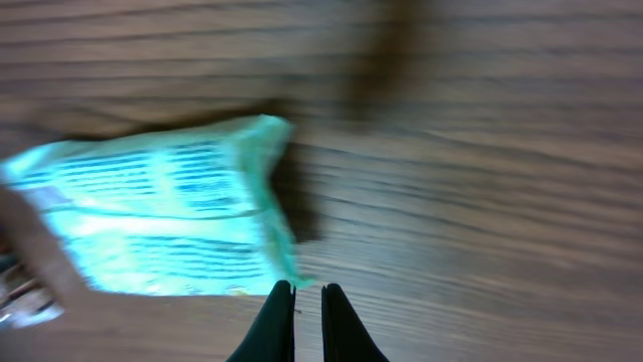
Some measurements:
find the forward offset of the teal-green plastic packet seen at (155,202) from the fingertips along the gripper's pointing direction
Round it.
~3 cm
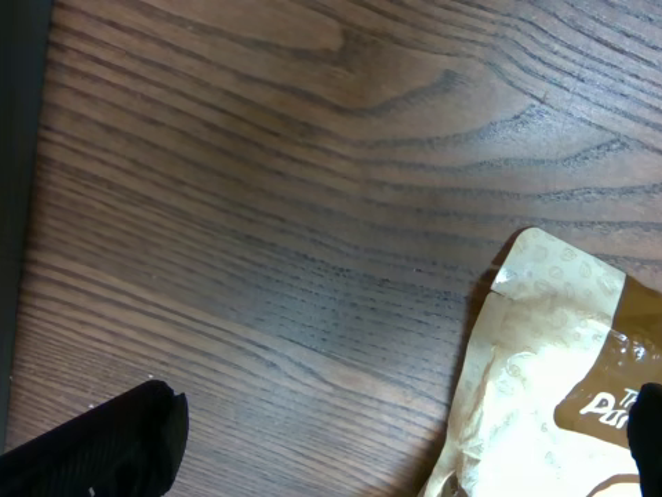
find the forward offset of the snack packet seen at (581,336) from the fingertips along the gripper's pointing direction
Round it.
~7 cm
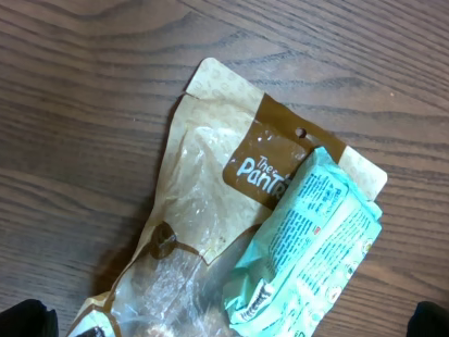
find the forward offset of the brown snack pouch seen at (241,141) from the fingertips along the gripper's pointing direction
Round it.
~14 cm
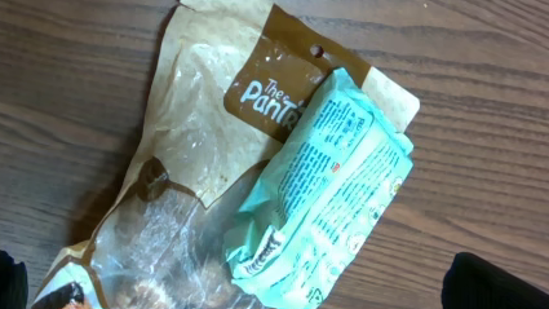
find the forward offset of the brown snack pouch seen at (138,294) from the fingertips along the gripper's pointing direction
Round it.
~9 cm
